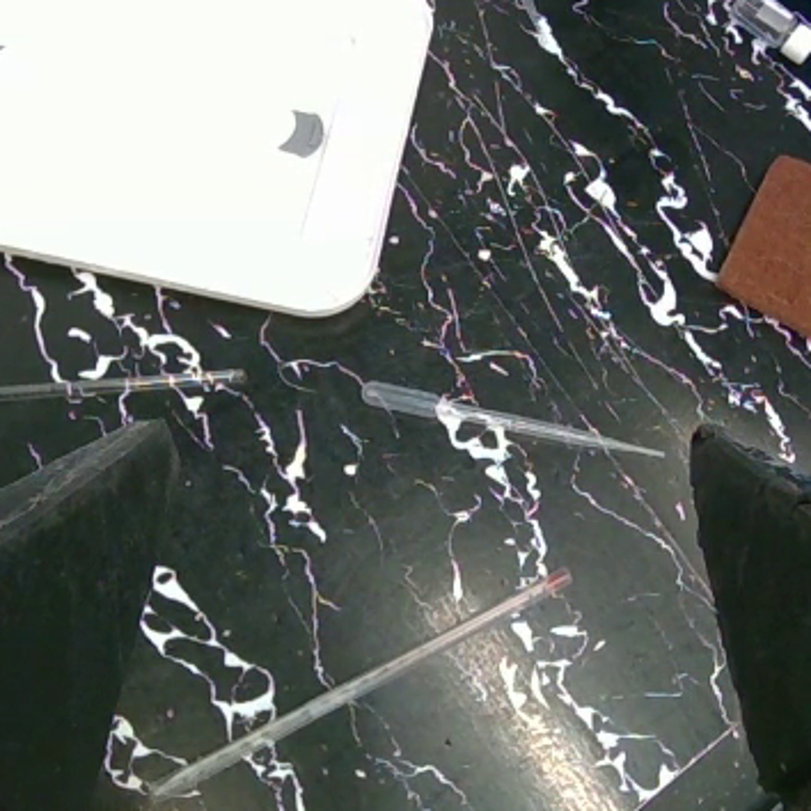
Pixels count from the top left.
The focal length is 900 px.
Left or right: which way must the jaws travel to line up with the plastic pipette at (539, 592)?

Right

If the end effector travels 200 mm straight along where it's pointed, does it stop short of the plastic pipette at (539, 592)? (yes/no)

No

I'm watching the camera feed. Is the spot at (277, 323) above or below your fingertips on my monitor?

Above

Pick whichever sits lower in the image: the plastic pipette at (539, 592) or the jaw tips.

The plastic pipette at (539, 592)

